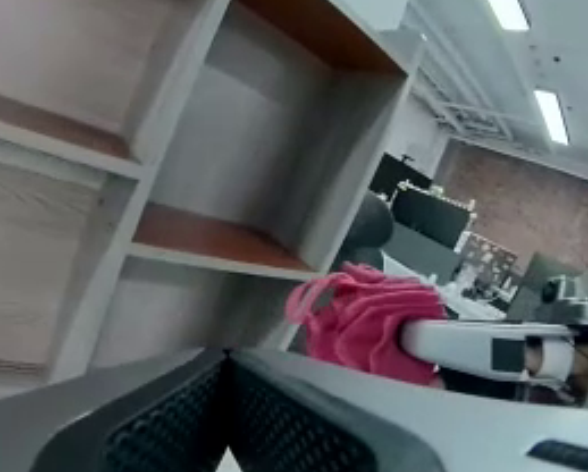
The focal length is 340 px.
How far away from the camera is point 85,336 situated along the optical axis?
281mm

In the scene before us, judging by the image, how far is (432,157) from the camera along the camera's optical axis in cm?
493.2

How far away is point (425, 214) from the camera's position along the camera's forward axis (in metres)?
2.525

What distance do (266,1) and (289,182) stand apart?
25.5 cm

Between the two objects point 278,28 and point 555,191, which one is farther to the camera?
point 555,191

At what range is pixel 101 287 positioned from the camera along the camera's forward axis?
0.879ft

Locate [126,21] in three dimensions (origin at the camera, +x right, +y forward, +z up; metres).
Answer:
(-0.170, 0.283, 0.221)

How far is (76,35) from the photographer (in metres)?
0.259

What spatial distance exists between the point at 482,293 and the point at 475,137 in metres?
3.332

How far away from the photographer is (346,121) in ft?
1.462

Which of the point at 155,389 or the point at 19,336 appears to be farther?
the point at 19,336

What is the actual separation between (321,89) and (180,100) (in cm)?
29.1

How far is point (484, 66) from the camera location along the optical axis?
127.14 inches

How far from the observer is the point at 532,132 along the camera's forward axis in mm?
4113

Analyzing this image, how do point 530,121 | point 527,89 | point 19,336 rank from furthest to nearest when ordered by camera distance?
point 530,121, point 527,89, point 19,336

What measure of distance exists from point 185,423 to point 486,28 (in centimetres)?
356.8

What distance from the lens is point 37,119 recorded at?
0.735 feet

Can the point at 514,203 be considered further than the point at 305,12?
Yes

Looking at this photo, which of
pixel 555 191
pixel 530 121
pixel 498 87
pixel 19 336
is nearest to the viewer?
pixel 19 336

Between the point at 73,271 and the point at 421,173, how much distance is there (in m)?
4.731

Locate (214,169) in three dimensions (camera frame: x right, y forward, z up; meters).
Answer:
(-0.102, 0.427, 0.086)

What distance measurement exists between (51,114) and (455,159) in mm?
5894

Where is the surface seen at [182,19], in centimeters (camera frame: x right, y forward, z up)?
(-9.7, 26.0, 19.6)
